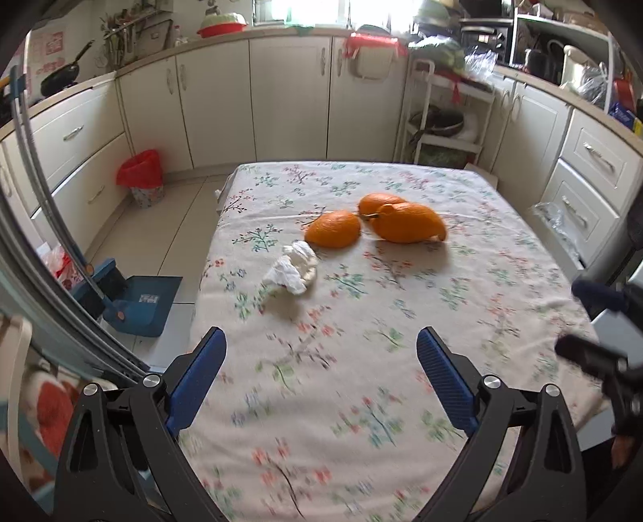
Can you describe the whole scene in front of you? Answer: You are facing a table with a floral cloth in a kitchen, with three orange fruits and a crumpled white item on it. White cabinets with light countertops run around the room, and a wheeled white rack stands near the back. A blue dustpan and a small bin with a red liner are on the tiled floor to the left.
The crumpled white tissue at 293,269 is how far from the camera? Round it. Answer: Roughly 22 centimetres from the viewpoint.
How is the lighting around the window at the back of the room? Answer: The window is very bright and looks washed out.
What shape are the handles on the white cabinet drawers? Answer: They are slim, elongated bars.
